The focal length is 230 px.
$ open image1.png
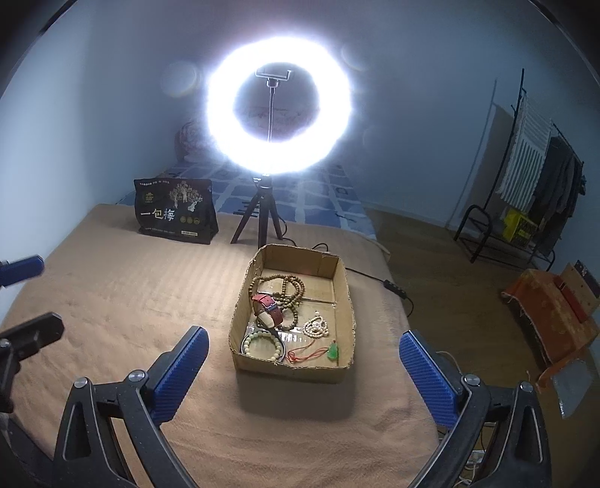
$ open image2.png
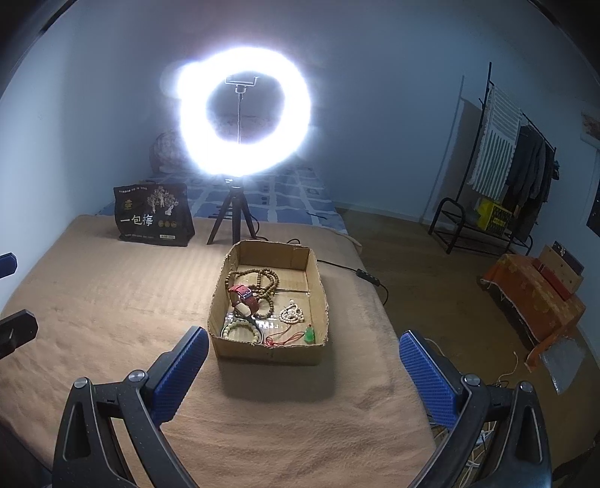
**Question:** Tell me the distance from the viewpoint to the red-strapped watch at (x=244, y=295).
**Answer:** Around 36.6 cm

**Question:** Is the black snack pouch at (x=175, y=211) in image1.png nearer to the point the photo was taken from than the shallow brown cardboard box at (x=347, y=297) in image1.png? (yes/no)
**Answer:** No

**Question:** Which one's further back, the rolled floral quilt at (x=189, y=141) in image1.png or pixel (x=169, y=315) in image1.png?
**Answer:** The rolled floral quilt at (x=189, y=141) in image1.png

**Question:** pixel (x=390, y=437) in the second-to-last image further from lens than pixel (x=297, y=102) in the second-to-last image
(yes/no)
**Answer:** No

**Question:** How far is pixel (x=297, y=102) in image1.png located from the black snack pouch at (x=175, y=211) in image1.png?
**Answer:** Around 39.0 cm

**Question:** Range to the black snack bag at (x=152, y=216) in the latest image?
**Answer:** Around 50.9 cm

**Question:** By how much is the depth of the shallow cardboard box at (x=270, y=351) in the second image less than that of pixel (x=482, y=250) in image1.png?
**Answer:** 131.5 cm

